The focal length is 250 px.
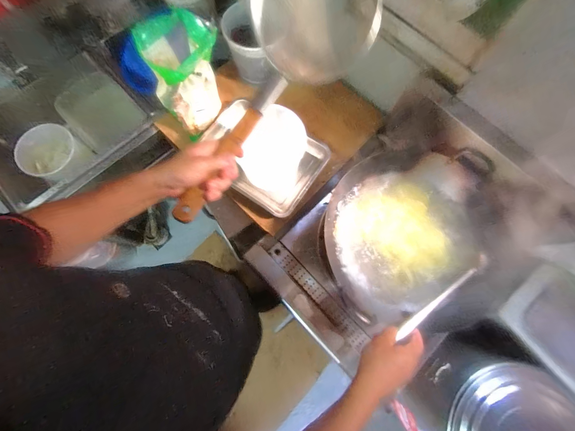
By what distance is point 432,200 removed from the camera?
71.8cm

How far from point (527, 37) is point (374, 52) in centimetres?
38.6

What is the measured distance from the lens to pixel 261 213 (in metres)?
0.804

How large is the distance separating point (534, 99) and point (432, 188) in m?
0.276

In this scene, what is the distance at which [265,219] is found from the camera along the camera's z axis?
31.17 inches

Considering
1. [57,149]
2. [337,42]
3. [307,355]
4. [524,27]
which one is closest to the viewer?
[524,27]

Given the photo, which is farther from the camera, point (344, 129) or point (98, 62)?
point (98, 62)

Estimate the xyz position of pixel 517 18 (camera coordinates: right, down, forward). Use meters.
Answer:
(0.448, -0.383, 0.485)

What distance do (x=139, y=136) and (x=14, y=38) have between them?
509 millimetres

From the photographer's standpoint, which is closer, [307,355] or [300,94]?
[300,94]

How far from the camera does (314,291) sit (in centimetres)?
81.7

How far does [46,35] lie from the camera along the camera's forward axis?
2.937 ft

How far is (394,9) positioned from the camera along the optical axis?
647mm

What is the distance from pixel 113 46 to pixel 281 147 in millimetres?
853

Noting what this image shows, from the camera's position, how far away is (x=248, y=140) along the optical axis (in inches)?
29.30

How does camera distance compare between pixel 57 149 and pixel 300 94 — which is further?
pixel 57 149

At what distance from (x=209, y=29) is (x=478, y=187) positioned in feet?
2.667

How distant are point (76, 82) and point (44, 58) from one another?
10.6 cm

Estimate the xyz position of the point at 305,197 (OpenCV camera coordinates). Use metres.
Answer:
(0.061, -0.059, 0.834)

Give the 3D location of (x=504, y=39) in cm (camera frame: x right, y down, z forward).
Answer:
(45.4, -36.7, 52.0)

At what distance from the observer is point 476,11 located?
513 mm

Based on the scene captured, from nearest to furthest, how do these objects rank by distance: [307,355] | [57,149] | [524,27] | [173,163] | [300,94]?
[173,163] → [524,27] → [300,94] → [57,149] → [307,355]

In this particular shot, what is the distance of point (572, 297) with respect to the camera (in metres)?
1.016
